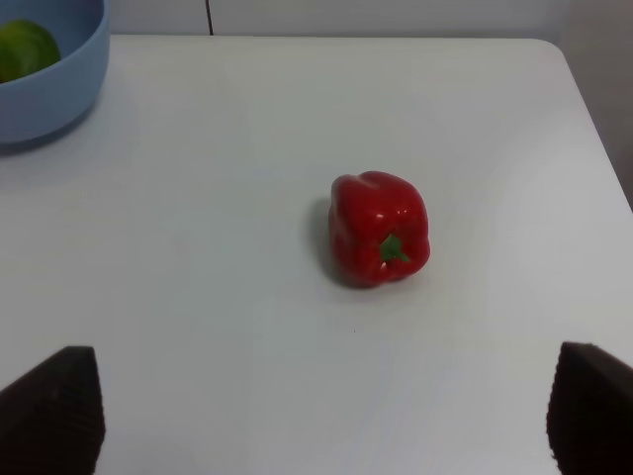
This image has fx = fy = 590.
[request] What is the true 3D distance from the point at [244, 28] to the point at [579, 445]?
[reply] 0.618m
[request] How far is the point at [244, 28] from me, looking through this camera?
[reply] 0.653m
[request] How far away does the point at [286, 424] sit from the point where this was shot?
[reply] 0.386m
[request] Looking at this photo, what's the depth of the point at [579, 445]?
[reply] 0.111m
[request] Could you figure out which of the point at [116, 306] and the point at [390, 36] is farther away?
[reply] the point at [390, 36]
